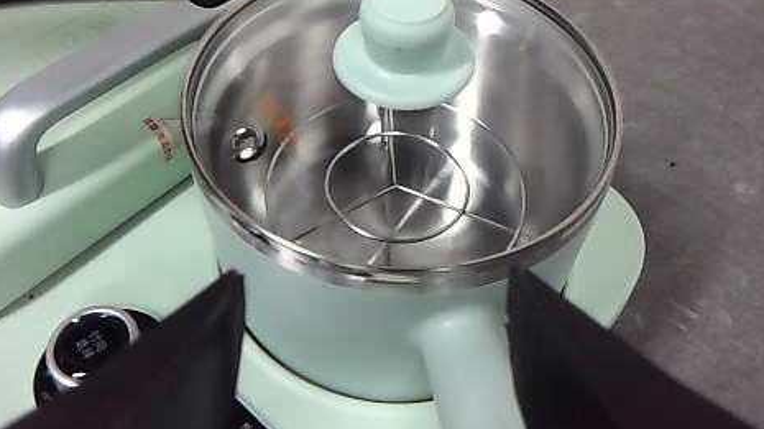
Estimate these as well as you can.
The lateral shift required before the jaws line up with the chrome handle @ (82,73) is 11.7 centimetres to the left.
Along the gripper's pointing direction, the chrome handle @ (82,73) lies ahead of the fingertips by 17.9 centimetres.
